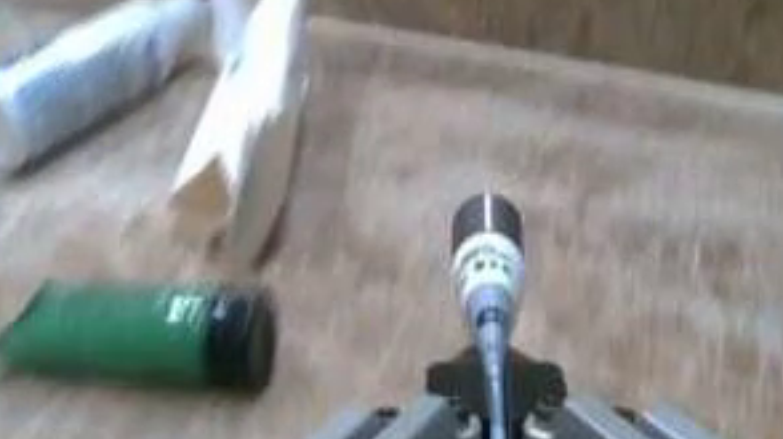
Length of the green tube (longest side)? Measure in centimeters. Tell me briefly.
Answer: Somewhere around 9.8 cm.
